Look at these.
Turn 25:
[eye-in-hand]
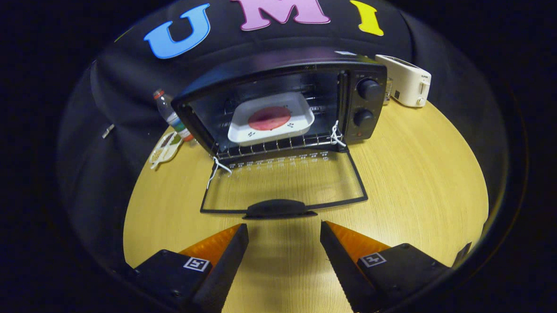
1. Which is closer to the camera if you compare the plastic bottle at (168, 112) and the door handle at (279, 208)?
The door handle.
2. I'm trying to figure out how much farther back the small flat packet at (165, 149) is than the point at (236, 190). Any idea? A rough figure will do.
17cm.
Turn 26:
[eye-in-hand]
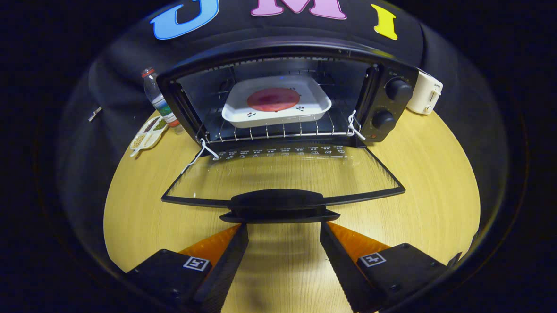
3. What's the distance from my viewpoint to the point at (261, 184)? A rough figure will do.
22cm.
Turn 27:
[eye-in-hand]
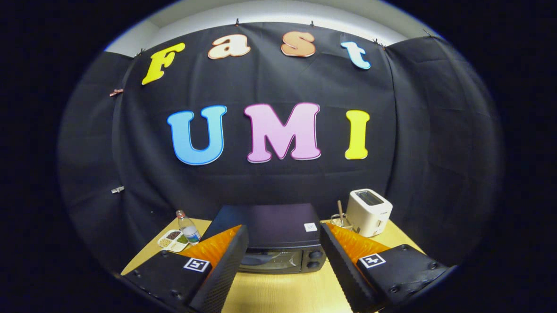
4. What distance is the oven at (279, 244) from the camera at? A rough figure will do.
31cm.
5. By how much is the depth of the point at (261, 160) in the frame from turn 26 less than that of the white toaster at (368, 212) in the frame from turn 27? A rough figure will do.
21cm.
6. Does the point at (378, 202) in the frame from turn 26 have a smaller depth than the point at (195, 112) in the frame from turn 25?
Yes.
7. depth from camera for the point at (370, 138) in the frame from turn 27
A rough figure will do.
76cm.
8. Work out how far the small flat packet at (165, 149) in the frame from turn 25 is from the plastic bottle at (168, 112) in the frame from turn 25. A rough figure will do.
21cm.
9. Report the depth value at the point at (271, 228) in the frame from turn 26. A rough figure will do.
17cm.
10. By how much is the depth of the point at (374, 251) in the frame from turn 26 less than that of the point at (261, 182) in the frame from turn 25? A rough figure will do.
21cm.
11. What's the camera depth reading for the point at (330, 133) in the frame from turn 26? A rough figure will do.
22cm.
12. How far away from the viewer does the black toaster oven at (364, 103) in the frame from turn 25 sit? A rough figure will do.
21cm.
